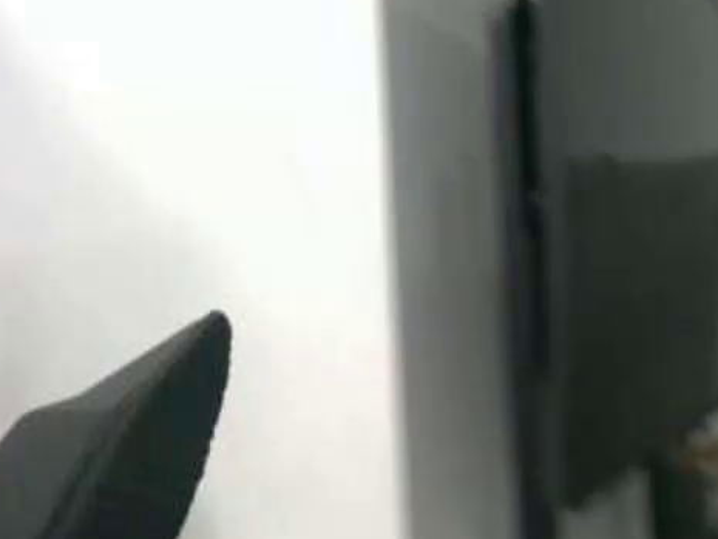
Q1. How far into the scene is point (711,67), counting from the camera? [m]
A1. 1.114 metres.

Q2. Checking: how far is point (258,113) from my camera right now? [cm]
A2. 88.6 centimetres.

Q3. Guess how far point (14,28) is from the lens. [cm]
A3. 118.4 centimetres.

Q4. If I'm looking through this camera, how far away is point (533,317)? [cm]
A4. 79.8 centimetres.

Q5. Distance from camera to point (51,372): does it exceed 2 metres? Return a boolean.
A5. False

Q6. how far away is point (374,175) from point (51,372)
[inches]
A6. 23.7 inches.

